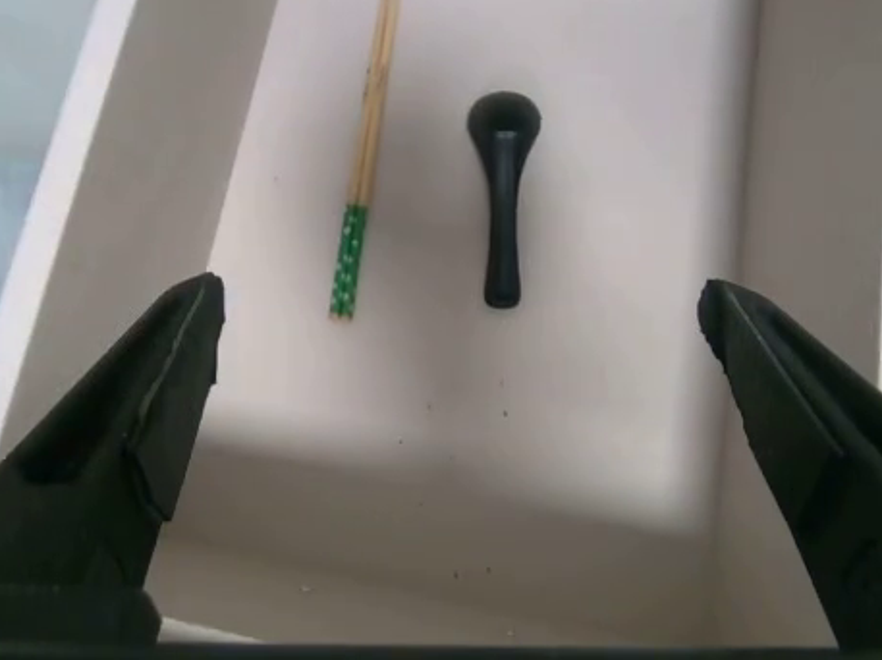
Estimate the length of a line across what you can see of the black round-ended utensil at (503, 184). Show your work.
Real span ~ 13.2 cm
Edges: (503, 91), (503, 307)
Span in pixels = 307 - 91 = 216 px
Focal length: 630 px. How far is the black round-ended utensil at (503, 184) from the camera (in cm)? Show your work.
Depth = focal length * real span / span in pixels = 630 * 13.2 / 216 = 38.5 cm
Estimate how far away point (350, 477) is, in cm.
36.4
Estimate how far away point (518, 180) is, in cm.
37.3
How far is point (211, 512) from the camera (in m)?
0.364
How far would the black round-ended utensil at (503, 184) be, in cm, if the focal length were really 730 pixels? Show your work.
Depth = focal length * real span / span in pixels = 730 * 13.2 / 216 = 44.6 cm
